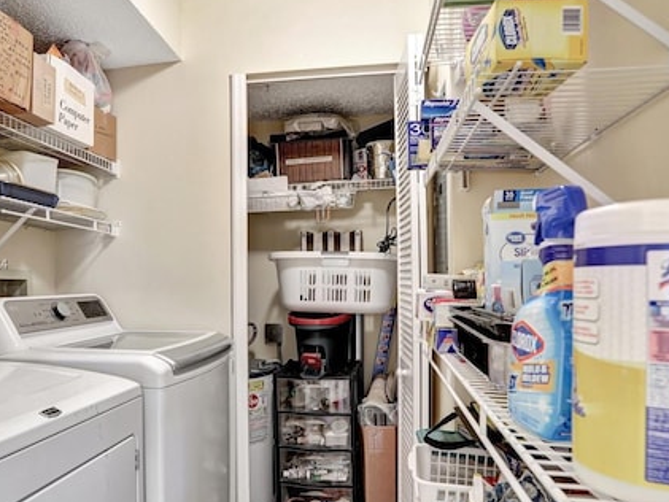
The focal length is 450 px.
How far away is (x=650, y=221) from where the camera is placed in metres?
0.37

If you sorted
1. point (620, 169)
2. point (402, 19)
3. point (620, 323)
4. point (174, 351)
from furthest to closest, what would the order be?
point (402, 19)
point (174, 351)
point (620, 169)
point (620, 323)

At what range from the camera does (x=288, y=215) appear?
2867mm

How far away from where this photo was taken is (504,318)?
0.83m

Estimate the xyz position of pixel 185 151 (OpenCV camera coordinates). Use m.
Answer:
(-0.74, -0.49, 2.20)

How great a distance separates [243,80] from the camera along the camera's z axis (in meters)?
2.18

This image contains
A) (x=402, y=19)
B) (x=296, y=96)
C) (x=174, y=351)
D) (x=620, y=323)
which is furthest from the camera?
(x=296, y=96)

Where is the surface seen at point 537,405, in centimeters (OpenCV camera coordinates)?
(24, 19, 55)

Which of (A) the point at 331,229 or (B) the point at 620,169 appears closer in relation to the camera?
(B) the point at 620,169

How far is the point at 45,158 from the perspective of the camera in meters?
1.76

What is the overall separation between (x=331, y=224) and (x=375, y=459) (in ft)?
4.48

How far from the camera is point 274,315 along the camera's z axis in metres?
2.83

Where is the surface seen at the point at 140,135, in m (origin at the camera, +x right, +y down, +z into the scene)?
(-0.98, -0.58, 2.23)

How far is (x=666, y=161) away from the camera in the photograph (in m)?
0.69

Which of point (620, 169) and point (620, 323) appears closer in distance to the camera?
point (620, 323)

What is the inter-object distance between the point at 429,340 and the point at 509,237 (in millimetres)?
583

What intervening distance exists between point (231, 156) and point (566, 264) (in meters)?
1.85

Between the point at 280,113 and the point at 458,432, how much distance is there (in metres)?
2.15

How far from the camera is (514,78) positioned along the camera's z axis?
73 cm

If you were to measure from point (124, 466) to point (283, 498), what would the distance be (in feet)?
4.66

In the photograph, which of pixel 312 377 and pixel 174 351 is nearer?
pixel 174 351

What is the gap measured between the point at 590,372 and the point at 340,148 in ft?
7.49

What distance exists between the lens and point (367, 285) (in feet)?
7.56
